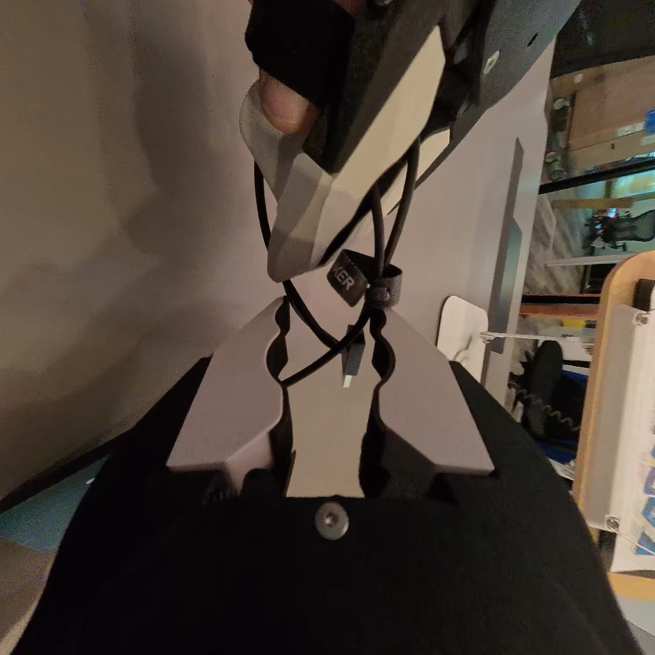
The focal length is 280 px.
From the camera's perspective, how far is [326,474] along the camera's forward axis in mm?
253

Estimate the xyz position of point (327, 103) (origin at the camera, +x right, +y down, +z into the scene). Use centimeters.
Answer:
(0.0, -6.2, 7.8)

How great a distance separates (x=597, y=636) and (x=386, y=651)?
3.2 cm

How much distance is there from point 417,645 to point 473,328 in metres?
0.459

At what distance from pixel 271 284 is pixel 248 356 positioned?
0.114m

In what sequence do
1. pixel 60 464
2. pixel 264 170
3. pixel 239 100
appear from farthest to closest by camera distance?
pixel 239 100 > pixel 60 464 > pixel 264 170

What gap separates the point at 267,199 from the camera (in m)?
0.193

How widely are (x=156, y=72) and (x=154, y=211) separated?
69mm

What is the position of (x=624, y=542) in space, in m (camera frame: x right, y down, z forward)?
(0.280, 0.204, 0.261)

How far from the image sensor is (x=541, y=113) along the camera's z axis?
59.0 centimetres

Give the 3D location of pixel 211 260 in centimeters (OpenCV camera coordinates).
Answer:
(-7.0, -4.0, 17.0)

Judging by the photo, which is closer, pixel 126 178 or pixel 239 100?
pixel 126 178

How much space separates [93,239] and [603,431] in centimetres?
42.3

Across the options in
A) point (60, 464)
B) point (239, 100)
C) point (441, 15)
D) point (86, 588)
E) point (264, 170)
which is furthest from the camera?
point (239, 100)

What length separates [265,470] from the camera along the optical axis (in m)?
0.060

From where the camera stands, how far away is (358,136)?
0.077 m

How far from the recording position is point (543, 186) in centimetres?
153.4

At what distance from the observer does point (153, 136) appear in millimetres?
146

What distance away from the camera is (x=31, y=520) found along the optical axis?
12.4cm

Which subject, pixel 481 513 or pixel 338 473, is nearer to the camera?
pixel 481 513

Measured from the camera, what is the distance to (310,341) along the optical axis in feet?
0.746

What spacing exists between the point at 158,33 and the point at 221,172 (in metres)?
0.065
